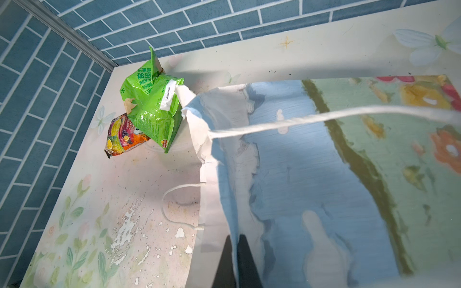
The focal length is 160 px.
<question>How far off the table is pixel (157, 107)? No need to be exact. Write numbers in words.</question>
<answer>Eight centimetres.</answer>
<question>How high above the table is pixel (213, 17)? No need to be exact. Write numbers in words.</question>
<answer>Six centimetres.</answer>
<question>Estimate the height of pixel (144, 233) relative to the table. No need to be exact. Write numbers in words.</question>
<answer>Zero centimetres.</answer>
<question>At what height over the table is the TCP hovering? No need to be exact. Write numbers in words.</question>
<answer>Twenty centimetres.</answer>
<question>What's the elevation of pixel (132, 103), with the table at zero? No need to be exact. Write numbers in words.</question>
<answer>Eight centimetres.</answer>
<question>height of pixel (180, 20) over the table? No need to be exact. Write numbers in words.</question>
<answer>Seven centimetres.</answer>
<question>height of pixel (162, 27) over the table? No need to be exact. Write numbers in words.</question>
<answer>Seven centimetres.</answer>
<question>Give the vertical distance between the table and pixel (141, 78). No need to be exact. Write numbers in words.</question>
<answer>Nine centimetres.</answer>
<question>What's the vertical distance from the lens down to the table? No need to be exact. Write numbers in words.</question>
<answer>Thirty centimetres.</answer>
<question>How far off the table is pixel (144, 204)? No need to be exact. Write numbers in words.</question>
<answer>Zero centimetres.</answer>
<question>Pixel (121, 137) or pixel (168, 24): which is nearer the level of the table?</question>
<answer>Pixel (121, 137).</answer>
